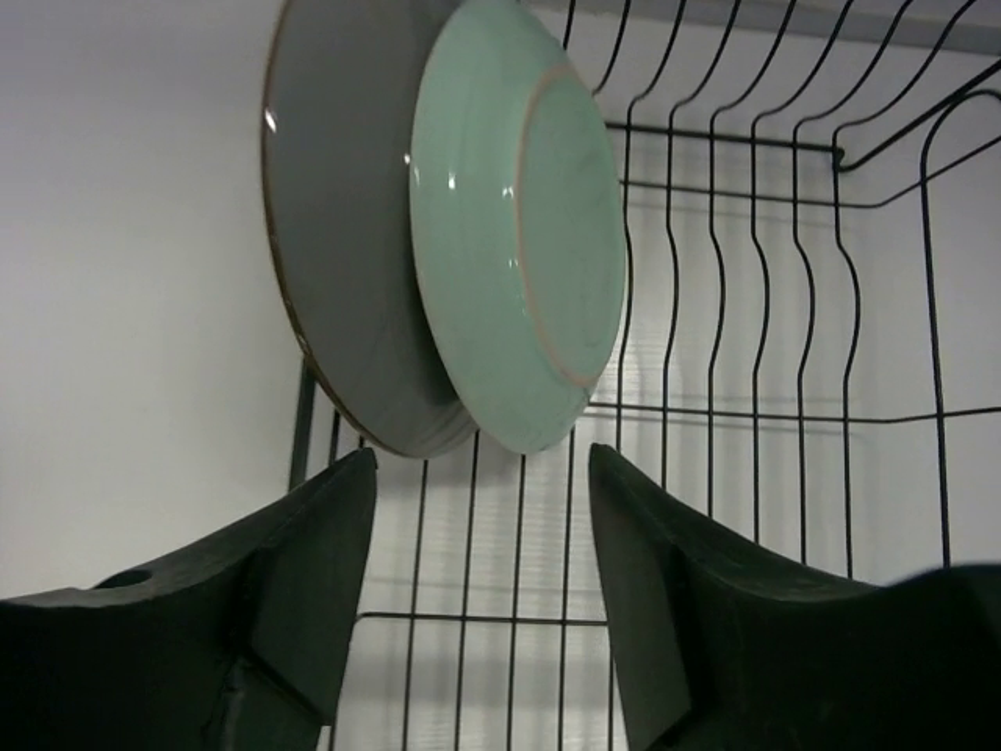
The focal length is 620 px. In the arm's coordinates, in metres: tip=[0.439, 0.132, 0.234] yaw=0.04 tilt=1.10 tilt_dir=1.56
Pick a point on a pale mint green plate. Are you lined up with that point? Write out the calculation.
Pale mint green plate: at (516, 210)
Where the gripper would land if lowered straight down: (461, 495)
Error right in the picture ≈ 0.016 m
Error up in the picture ≈ 0.094 m
Picture right, in the arm's axes = (cos(yaw), sin(yaw)) = (cos(0.04), sin(0.04)) = (0.999, 0.040)
Picture up, in the arm's axes = (-sin(yaw), cos(yaw)) = (-0.040, 0.999)
Move = error right × picture right + error up × picture up = 0.016 × (0.999, 0.040) + 0.094 × (-0.040, 0.999) = (0.012, 0.095) m
Target = tip + move = (0.439, 0.132) + (0.012, 0.095) = (0.451, 0.227) m
Length of the move = √(0.012² + 0.095²) = 0.096 m
Lined up (within 0.02 m)? 0.096 ≥ 0.02, so no
